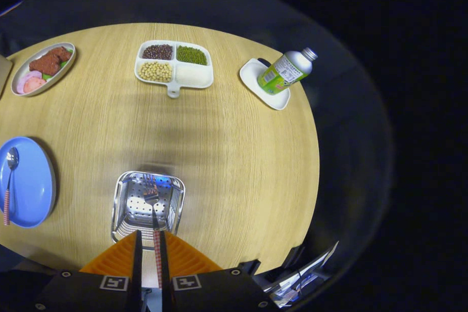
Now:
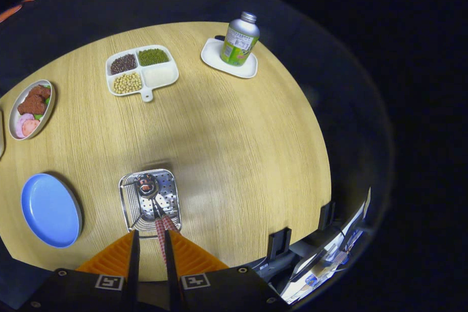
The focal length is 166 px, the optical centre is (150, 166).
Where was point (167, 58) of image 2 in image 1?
[205, 62]
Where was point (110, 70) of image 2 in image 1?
[142, 53]
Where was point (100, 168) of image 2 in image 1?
[92, 151]
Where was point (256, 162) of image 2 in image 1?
[254, 192]
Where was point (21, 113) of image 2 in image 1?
[31, 69]
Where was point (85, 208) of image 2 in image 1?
[62, 189]
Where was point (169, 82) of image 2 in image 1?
[200, 86]
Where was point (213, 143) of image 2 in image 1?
[221, 161]
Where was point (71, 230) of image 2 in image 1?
[39, 209]
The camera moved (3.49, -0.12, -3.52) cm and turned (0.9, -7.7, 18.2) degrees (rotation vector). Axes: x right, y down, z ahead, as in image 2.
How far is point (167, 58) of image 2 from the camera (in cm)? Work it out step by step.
Match in image 1: (205, 62)
Lens distortion: too large to triangulate
Estimated depth ~ 30.3 cm
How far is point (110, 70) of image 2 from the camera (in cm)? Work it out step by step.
Match in image 1: (142, 53)
Lens distortion: too large to triangulate
Estimated depth ~ 32.7 cm
